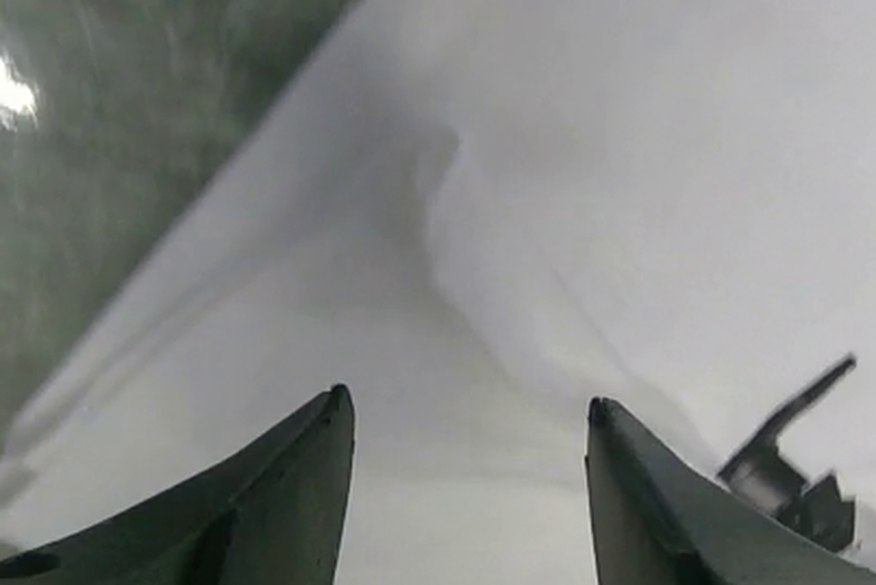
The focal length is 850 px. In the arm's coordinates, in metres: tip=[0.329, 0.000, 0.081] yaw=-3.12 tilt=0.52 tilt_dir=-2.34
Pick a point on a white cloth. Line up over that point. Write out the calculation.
White cloth: at (748, 83)
Going straight down, the gripper lands at: (368, 243)
Offset right in the picture ≈ 0.104 m
Offset up in the picture ≈ 0.030 m
Picture right, in the arm's axes = (cos(yaw), sin(yaw)) = (cos(-3.12), sin(-3.12)) = (-1.000, -0.022)
Picture up, in the arm's axes = (-sin(yaw), cos(yaw)) = (0.022, -1.000)
Move = offset right × picture right + offset up × picture up = 0.104 × (-1.000, -0.022) + 0.030 × (0.022, -1.000) = (-0.103, -0.032) m
Goal = tip + move = (0.329, 0.000) + (-0.103, -0.032) = (0.226, -0.032) m
Length of the move = √((-0.103)² + (-0.032)²) = 0.108 m
Lined up to begin with (within 0.02 m)? 0.108 ≥ 0.02, so no
